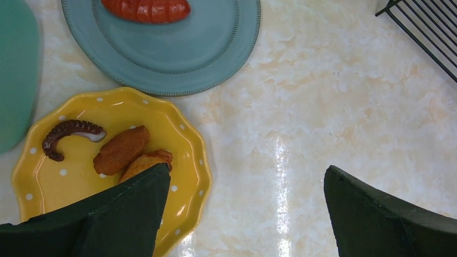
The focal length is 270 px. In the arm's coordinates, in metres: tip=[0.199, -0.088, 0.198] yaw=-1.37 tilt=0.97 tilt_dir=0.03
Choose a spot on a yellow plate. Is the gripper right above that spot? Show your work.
Yellow plate: at (52, 184)
Going straight down, the gripper lands at: (207, 164)
Offset right in the image ≈ -0.163 m
Offset up in the image ≈ -0.022 m
Image right, in the arm's axes = (cos(yaw), sin(yaw)) = (cos(-1.37), sin(-1.37)) = (0.199, -0.980)
Image up, in the arm's axes = (-sin(yaw), cos(yaw)) = (0.980, 0.199)
Move = offset right × image right + offset up × image up = -0.163 × (0.199, -0.980) + (-0.022) × (0.980, 0.199) = (-0.054, 0.155) m
New position = tip + move = (0.199, -0.088) + (-0.054, 0.155) = (0.145, 0.067) m
Length of the move = √((-0.054)² + 0.155²) = 0.164 m
Lined up (within 0.02 m)? 0.164 ≥ 0.02, so no
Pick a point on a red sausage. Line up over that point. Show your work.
Red sausage: at (158, 10)
Going straight down, the gripper lands at: (207, 164)
Offset right in the image ≈ -0.060 m
Offset up in the image ≈ 0.168 m
Image right, in the arm's axes = (cos(yaw), sin(yaw)) = (cos(-1.37), sin(-1.37)) = (0.199, -0.980)
Image up, in the arm's axes = (-sin(yaw), cos(yaw)) = (0.980, 0.199)
Move = offset right × image right + offset up × image up = -0.060 × (0.199, -0.980) + 0.168 × (0.980, 0.199) = (0.153, 0.092) m
New position = tip + move = (0.199, -0.088) + (0.153, 0.092) = (0.352, 0.004) m
Length of the move = √(0.153² + 0.092²) = 0.179 m
Lined up already (within 0.02 m)? 0.179 ≥ 0.02, so no
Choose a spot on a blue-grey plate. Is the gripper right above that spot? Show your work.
Blue-grey plate: at (173, 59)
Going straight down, the gripper lands at: (207, 164)
Offset right in the image ≈ -0.042 m
Offset up in the image ≈ 0.123 m
Image right, in the arm's axes = (cos(yaw), sin(yaw)) = (cos(-1.37), sin(-1.37)) = (0.199, -0.980)
Image up, in the arm's axes = (-sin(yaw), cos(yaw)) = (0.980, 0.199)
Move = offset right × image right + offset up × image up = -0.042 × (0.199, -0.980) + 0.123 × (0.980, 0.199) = (0.112, 0.066) m
New position = tip + move = (0.199, -0.088) + (0.112, 0.066) = (0.311, -0.022) m
Length of the move = √(0.112² + 0.066²) = 0.130 m
Lined up (within 0.02 m)? 0.130 ≥ 0.02, so no
